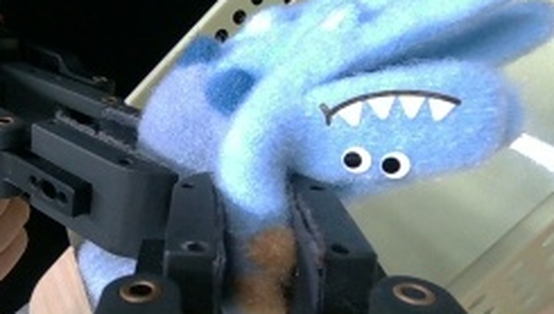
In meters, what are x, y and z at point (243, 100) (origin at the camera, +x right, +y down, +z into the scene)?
(-0.007, -0.011, 0.100)

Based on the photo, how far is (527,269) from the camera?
16.9 centimetres

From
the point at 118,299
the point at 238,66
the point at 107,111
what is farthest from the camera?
the point at 107,111

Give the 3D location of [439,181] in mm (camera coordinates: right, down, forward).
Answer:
(77, 13, 254)

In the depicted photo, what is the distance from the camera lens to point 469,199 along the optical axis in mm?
241

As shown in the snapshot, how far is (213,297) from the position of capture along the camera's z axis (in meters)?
0.07

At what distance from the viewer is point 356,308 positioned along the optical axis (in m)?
0.07

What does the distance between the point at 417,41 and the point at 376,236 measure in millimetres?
174

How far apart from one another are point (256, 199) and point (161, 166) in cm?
2.5

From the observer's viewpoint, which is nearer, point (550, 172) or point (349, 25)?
point (349, 25)

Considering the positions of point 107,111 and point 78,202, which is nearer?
point 78,202

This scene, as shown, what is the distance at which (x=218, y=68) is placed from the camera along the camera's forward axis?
10.6 centimetres

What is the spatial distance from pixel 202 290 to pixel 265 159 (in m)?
0.03

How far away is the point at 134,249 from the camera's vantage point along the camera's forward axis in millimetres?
113

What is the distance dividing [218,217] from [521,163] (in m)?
0.19

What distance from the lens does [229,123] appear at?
99mm

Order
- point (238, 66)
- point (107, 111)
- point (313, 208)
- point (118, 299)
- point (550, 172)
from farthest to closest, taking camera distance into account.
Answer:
1. point (550, 172)
2. point (107, 111)
3. point (238, 66)
4. point (313, 208)
5. point (118, 299)

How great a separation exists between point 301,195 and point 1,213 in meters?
0.14

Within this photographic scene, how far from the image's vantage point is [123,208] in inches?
4.23

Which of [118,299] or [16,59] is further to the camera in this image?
[16,59]

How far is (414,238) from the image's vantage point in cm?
24.4

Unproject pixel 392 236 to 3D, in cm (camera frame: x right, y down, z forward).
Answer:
(5.5, 3.9, 25.1)

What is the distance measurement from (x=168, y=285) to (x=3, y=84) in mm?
132
